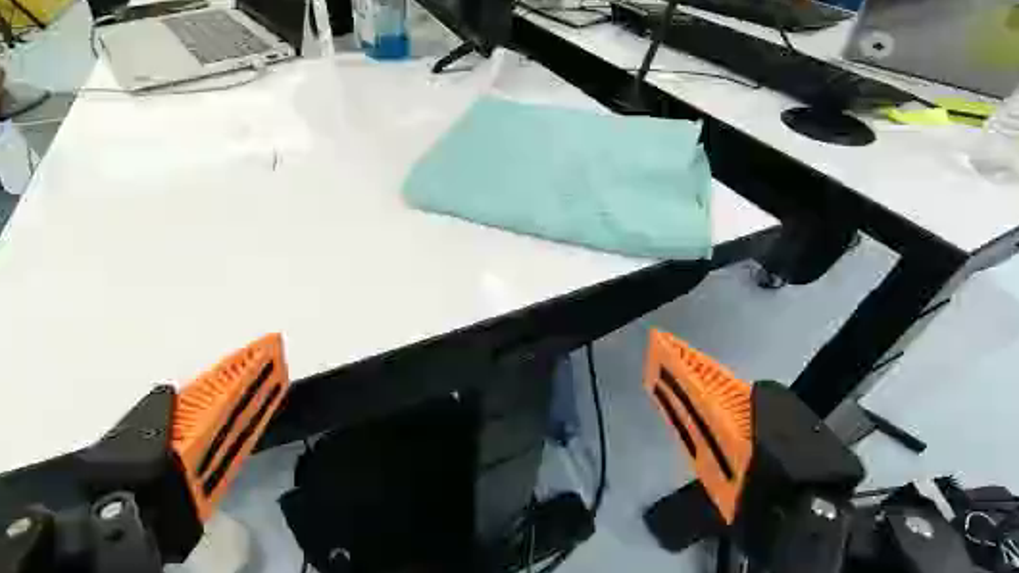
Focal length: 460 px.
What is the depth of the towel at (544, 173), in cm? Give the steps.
Actual span ≈ 26.2 cm
Opposite edges: (421, 157), (709, 195)
Span in the image = √((709 − 421)² + (195 − 157)²) = 290 px
Depth = focal length × actual span ÷ span in the image = 460 × 26.2 ÷ 290 = 41.6 cm
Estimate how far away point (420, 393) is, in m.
0.31
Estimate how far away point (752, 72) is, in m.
0.59
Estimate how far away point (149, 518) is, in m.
0.10
